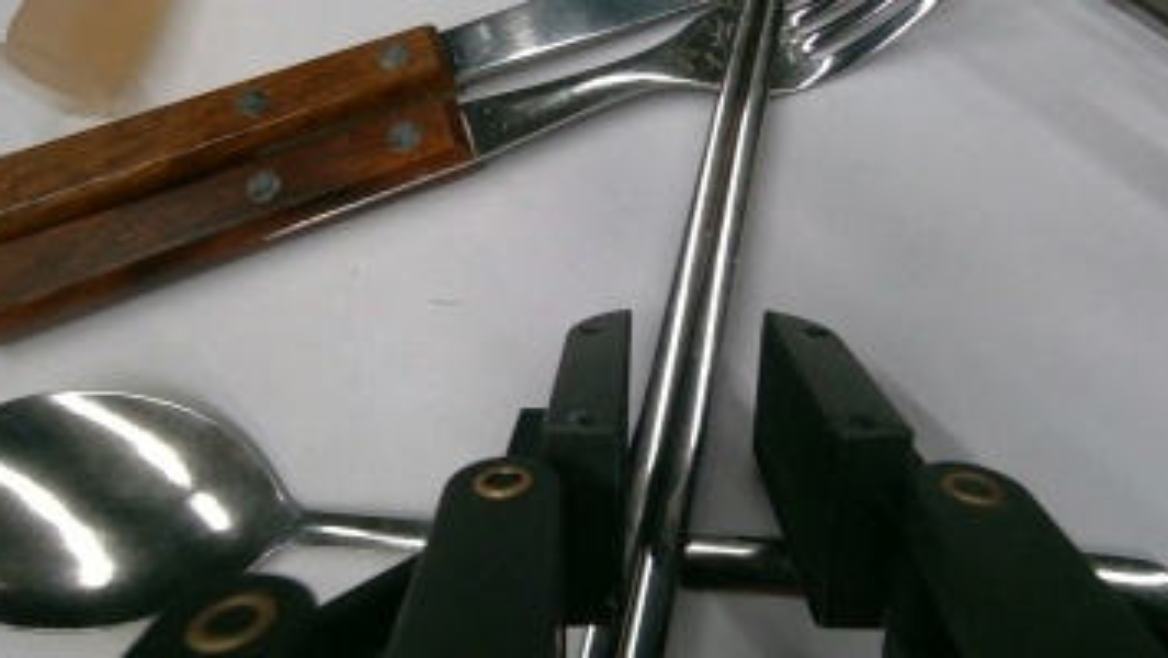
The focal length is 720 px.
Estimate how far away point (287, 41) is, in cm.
14.9
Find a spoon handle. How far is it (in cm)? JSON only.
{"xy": [350, 531], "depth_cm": 11.3}
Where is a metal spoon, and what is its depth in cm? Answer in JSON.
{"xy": [103, 505], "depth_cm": 10.9}
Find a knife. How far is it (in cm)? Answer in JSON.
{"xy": [27, 192], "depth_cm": 12.6}
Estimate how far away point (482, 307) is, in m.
0.125
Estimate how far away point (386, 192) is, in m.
0.128
